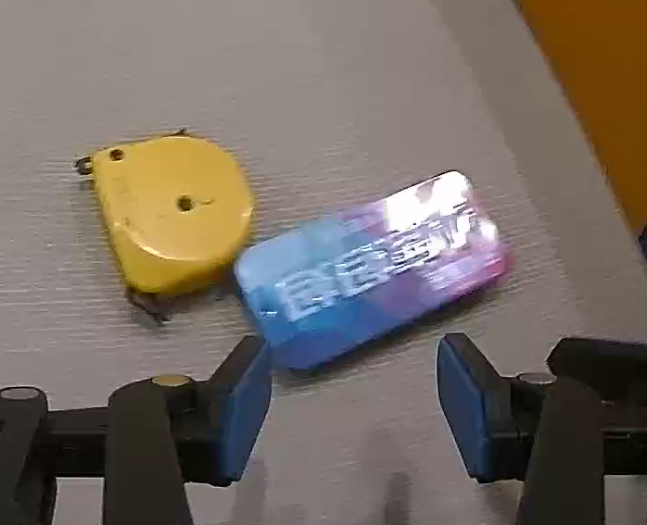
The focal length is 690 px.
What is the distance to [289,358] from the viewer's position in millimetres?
206

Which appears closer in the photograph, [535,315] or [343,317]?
[343,317]

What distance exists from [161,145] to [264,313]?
63 mm

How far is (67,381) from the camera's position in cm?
20.1

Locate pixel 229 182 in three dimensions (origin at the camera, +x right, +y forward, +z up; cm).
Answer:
(-3.0, 21.6, 2.5)

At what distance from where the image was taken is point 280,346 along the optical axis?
20.6cm

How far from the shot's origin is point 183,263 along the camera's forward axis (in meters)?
0.202

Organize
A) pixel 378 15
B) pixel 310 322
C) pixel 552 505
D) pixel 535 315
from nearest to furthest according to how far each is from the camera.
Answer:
pixel 552 505 < pixel 310 322 < pixel 535 315 < pixel 378 15

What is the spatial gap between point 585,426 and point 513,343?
0.153 meters

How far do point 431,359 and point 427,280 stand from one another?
28mm

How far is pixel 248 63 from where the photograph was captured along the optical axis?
0.262m

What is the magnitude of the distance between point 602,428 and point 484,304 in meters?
0.152

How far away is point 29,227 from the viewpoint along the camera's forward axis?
217 millimetres

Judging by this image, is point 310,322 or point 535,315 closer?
point 310,322

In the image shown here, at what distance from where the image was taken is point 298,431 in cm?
21.1

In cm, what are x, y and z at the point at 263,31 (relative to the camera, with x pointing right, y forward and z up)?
(-2.5, 27.0, 9.4)

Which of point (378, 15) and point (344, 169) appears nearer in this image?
point (344, 169)

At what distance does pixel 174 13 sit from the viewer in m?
0.265

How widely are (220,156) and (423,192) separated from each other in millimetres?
69

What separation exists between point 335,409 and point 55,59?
167 millimetres

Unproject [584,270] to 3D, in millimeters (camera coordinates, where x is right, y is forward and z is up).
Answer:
(101, 254, -5)

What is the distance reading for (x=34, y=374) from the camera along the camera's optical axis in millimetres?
199

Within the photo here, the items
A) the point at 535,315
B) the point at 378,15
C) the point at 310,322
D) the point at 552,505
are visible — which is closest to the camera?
the point at 552,505
